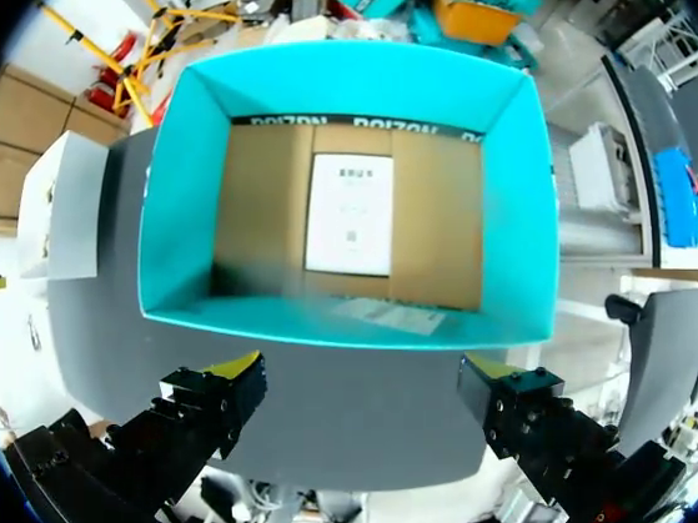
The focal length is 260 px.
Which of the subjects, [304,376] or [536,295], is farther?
[304,376]

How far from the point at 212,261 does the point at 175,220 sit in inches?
4.09

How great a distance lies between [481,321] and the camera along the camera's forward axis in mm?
270

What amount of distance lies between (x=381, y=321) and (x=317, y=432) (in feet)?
0.80

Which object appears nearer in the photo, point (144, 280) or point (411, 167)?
point (144, 280)

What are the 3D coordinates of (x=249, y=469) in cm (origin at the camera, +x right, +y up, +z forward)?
(-19.4, -38.5, 35.3)

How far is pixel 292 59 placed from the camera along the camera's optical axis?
223 mm

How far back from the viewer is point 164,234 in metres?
0.24

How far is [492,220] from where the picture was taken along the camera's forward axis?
0.31 metres

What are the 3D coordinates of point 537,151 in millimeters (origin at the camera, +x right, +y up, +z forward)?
(196, 117, 208)

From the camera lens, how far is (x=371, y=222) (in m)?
0.34

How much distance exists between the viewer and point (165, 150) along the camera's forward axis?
8.57 inches

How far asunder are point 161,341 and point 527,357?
63.2 cm

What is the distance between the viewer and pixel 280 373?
35.1 centimetres

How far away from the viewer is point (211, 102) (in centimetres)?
27.9

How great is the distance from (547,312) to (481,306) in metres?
0.14

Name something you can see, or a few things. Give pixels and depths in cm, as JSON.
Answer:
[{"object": "paper sheet", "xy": [349, 212], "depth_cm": 34.6}, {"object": "teal shoebox", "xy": [339, 321], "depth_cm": 24.3}]

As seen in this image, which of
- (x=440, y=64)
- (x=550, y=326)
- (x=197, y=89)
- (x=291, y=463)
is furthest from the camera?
(x=291, y=463)
